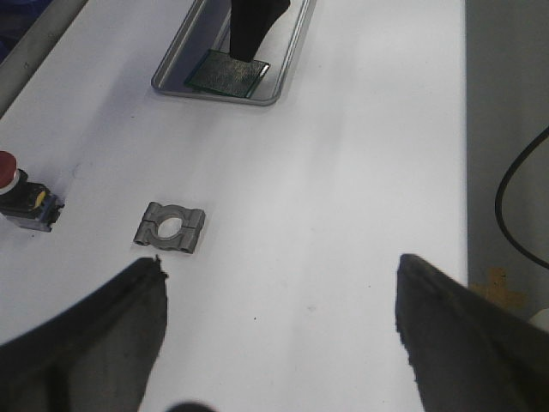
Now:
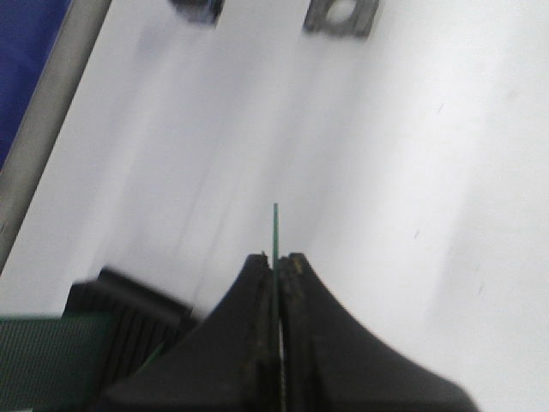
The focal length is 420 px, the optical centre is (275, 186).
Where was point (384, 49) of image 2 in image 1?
[207, 264]
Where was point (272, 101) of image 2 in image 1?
hidden
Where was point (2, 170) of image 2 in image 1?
out of view
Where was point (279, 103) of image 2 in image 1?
hidden
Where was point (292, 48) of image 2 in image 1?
[122, 259]
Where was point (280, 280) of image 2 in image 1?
on the gripper
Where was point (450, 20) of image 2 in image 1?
[260, 241]
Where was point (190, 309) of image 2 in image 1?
out of view
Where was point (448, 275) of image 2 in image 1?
out of view
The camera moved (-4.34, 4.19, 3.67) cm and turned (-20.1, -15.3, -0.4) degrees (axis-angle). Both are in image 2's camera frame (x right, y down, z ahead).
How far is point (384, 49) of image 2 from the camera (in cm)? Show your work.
Match in image 1: (207, 264)
Lens distortion: small
Without the rotation = (207, 264) rotated by (20.1, 15.3, 0.4) degrees = (321, 114)
Parallax in y = 114 - 49 = 65 px
Pixels from centre = 114 - 186 = -72 px
Depth = (focal length × move down - pixels from centre × move ahead) / parallax = (420 × 4.19 - (-72) × 3.67) / 65 = (1759.8 - (-264.24)) / 65 = 2024.04 / 65 = 31.1 cm
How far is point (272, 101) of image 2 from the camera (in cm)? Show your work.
Match in image 1: hidden, so can't triangulate
Depth ≈ 34.2 cm
